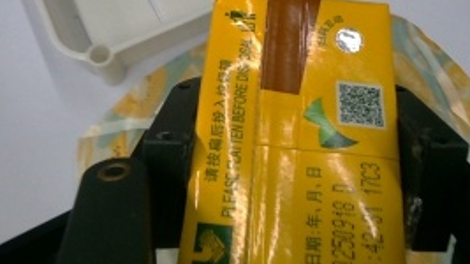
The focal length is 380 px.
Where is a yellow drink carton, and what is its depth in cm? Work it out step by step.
Position in the image: (293, 224)
Opposite edges: (198, 139), (395, 139)
Size in pixels = 395 - 198 = 197 px
Actual size ≈ 4.0 cm
Distance from the camera = focal length × actual size / size in pixels = 380 × 4.0 / 197 = 7.7 cm
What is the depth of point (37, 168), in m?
0.248
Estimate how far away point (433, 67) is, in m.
0.250
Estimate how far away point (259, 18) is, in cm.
9.0
